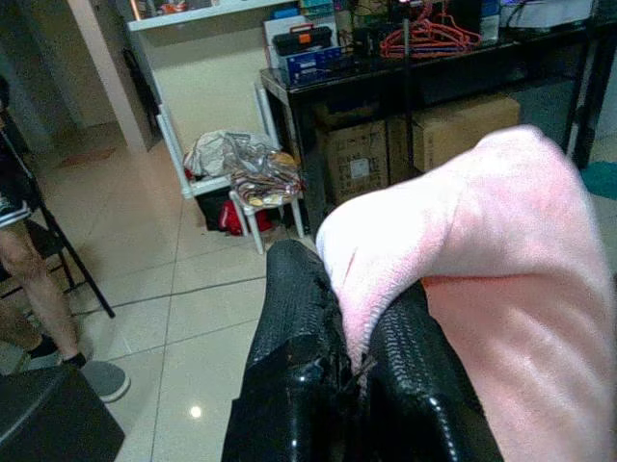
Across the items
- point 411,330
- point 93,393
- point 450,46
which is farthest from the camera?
point 450,46

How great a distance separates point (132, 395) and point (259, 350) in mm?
1320

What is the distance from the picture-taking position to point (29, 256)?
116.6cm

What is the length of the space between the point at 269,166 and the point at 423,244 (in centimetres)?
146.0

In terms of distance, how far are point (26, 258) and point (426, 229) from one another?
1.393m

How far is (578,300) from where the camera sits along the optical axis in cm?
11.8

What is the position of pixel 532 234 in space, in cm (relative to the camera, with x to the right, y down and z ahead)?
(6.6, 0.2, 11.6)

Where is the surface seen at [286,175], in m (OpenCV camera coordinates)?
(-0.096, -0.208, 1.532)

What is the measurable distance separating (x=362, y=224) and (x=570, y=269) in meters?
0.078

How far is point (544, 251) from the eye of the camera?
0.383ft

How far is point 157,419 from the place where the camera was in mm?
1093

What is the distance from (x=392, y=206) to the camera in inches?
3.18

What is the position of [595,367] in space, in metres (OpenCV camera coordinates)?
(0.088, 0.043, 0.122)

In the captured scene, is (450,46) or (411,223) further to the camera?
(450,46)

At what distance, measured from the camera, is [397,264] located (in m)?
0.070

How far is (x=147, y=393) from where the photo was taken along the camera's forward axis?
116.8 cm

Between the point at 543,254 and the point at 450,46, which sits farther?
the point at 450,46

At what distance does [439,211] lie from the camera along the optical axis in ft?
0.266

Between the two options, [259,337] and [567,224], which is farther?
[567,224]

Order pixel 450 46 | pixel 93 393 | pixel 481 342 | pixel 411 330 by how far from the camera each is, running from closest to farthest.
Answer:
pixel 411 330 < pixel 481 342 < pixel 93 393 < pixel 450 46

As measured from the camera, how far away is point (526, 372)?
0.375ft

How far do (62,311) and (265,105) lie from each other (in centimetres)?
109.4
